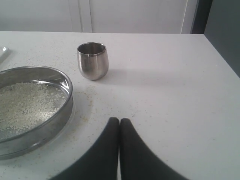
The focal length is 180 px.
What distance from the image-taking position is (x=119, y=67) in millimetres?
504

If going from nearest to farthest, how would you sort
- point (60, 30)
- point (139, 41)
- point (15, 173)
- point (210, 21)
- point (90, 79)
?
point (15, 173) < point (90, 79) < point (139, 41) < point (210, 21) < point (60, 30)

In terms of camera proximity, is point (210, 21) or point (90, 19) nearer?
point (210, 21)

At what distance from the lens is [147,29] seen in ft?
3.460

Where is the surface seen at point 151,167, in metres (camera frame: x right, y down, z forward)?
(0.011, 0.030, 0.066)

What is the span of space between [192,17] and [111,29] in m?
0.452

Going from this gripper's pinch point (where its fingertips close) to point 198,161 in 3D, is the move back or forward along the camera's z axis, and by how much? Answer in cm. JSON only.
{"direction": "forward", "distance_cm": 16.1}

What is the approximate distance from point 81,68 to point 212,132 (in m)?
0.298

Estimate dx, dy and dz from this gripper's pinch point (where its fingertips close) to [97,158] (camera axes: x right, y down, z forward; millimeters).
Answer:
(-8, -2, -48)

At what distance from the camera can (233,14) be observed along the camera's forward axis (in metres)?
0.684

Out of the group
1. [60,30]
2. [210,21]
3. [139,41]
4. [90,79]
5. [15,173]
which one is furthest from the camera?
[60,30]

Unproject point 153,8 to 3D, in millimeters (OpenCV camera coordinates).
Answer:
(183, -390, 992)

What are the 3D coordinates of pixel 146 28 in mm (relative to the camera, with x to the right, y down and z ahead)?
(151, -305, 1054)

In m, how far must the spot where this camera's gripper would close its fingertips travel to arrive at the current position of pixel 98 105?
0.268

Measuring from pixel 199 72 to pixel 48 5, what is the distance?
2.884 ft

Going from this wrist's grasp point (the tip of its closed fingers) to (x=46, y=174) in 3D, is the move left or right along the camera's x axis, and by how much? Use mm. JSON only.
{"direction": "left", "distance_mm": 105}

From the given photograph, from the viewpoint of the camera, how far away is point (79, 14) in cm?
102.6

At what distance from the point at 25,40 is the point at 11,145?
0.492 meters

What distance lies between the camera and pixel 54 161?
0.938 ft

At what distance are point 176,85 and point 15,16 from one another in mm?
1014

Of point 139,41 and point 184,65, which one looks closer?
point 184,65

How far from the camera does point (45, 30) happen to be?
1087 mm

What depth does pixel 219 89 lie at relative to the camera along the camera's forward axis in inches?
16.51

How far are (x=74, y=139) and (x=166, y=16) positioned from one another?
0.893m

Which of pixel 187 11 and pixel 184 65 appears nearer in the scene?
pixel 184 65

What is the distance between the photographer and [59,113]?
0.313 meters

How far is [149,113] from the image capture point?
0.362m
